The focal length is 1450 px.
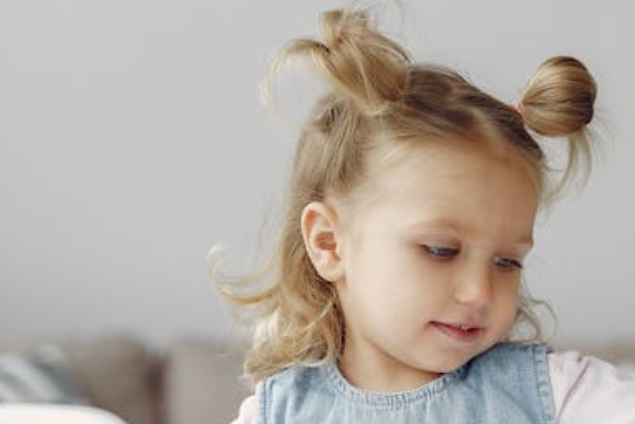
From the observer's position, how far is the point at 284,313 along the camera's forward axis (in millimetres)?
1154

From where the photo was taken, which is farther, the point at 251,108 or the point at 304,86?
the point at 251,108

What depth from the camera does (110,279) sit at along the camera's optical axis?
11.8ft

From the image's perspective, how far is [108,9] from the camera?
3.61 m

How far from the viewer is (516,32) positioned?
3477 millimetres

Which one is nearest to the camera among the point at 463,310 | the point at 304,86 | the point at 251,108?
the point at 463,310

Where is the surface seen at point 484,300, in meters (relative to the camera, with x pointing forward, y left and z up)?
(1.00, -0.12, -0.06)

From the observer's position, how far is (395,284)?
3.38 ft

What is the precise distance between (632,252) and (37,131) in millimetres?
1488

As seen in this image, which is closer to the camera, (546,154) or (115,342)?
(546,154)

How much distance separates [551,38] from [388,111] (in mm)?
2497

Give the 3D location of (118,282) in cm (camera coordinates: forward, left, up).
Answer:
(361, 49, -18)

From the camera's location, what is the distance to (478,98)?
1.08 m

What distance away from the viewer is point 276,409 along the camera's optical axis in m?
1.10

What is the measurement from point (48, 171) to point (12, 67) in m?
0.27

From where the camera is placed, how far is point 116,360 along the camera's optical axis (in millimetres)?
3221

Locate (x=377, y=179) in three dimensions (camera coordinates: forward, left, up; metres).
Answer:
(1.07, -0.04, 0.02)

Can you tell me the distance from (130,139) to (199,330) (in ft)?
1.64

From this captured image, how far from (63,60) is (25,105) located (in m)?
0.15

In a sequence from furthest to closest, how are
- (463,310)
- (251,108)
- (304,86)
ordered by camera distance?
(251,108), (304,86), (463,310)

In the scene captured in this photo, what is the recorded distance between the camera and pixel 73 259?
11.9ft

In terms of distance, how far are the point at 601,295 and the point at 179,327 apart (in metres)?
1.04

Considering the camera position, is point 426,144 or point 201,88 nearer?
point 426,144
